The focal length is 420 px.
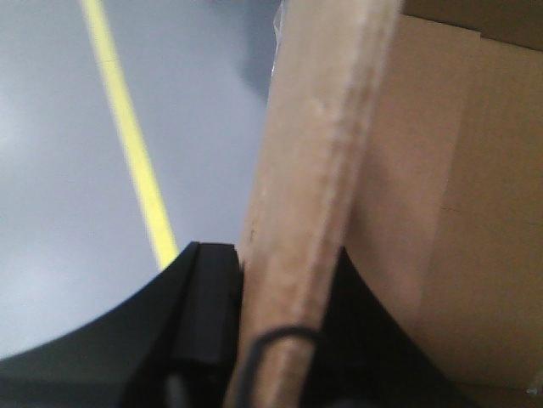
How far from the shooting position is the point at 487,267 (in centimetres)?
31.9

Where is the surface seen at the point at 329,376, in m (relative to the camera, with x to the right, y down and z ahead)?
(0.011, 0.031, 0.069)

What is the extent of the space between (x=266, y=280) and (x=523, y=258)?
327mm

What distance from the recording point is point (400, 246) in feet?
1.04

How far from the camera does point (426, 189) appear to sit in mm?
317

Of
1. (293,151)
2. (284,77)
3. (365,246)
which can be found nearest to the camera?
(293,151)

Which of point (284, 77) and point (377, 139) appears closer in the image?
point (284, 77)

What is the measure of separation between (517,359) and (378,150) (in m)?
0.20

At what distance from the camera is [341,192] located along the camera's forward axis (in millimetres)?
63

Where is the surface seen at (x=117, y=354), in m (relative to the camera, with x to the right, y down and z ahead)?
(-0.021, 0.025, 0.062)

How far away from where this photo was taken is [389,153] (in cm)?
31.7

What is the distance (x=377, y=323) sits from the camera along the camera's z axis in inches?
3.11

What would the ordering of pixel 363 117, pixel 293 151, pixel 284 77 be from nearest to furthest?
pixel 363 117 < pixel 293 151 < pixel 284 77

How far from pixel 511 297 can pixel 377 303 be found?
301mm

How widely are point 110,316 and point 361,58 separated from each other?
0.197 ft

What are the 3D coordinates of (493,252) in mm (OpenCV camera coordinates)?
(175, 50, 321)

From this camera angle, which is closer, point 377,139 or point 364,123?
point 364,123

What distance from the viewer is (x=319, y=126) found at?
68 mm

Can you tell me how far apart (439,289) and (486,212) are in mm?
68

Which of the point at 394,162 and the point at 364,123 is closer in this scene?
the point at 364,123

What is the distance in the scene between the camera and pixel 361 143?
0.06 m

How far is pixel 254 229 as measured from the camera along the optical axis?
0.12 meters

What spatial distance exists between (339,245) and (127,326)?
38 millimetres
